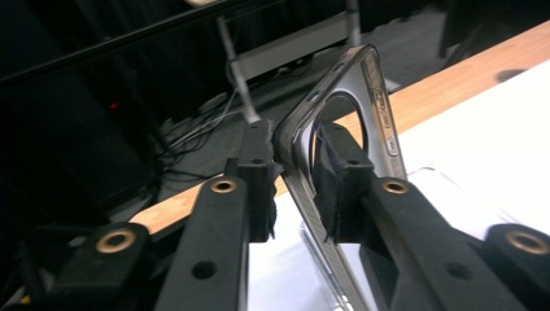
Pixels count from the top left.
Operator: What depth would a depth sensor at the camera report for the surface at (478, 185)?
A: 1.7 ft B: 0.8 ft
Robot: B
Operator: Along the viewing direction, how far away is the surface at (426, 163)?
A: 0.5 ft B: 0.9 ft
Robot: B
Operator: How far into the scene is the surface at (179, 99), counting from the camera?
A: 10.8 ft B: 3.6 ft C: 6.3 ft D: 2.1 ft
Robot: C
Operator: Find the distance between the surface at (507, 214) and the camera.
A: 1.3 ft B: 0.7 ft
Robot: B
Operator: How far would I have to move to get from the surface at (179, 99) to the surface at (427, 17) in a straight line?
A: 6.7 ft B: 3.9 ft
Robot: A
Operator: need distance the surface at (196, 77) to the surface at (218, 114)
A: 0.5 ft B: 0.3 ft C: 0.7 ft D: 0.9 ft
Robot: D
Operator: Estimate the distance between the camera and the surface at (196, 77).
A: 2.7 ft B: 4.1 ft C: 6.2 ft D: 9.4 ft
Robot: C
